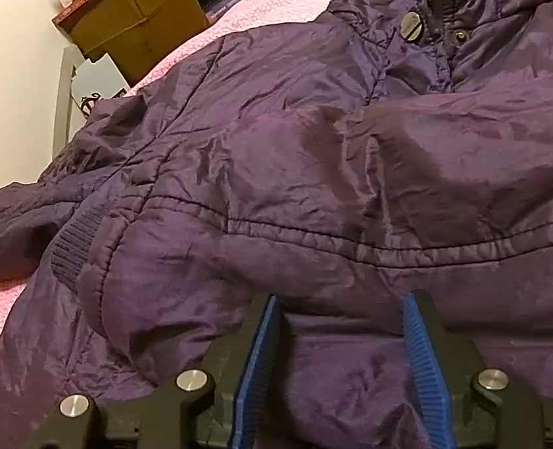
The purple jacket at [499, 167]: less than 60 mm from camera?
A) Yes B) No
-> B
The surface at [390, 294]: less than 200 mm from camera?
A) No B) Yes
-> B
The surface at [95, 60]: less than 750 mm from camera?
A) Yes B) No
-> B
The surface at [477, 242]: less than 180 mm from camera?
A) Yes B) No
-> A
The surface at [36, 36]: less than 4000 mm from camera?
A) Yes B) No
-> A
